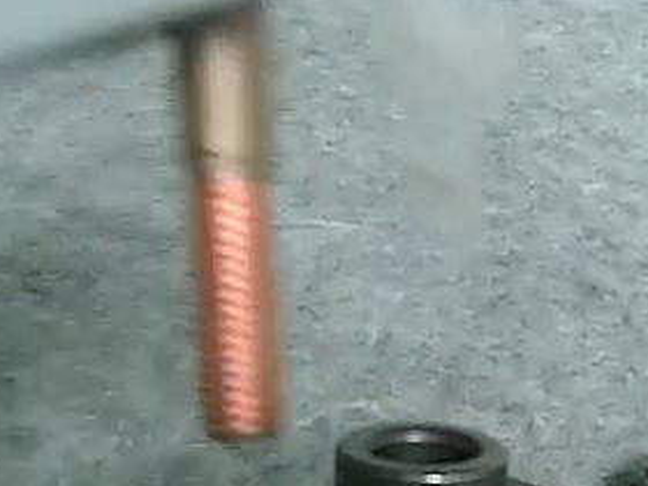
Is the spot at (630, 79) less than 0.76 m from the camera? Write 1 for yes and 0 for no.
1

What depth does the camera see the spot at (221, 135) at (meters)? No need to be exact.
0.10 m

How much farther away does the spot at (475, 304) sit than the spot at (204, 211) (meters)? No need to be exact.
0.17 m

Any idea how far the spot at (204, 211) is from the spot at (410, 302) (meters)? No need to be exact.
0.18 m

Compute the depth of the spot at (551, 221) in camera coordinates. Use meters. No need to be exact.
0.29 m

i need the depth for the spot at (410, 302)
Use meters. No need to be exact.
0.27 m

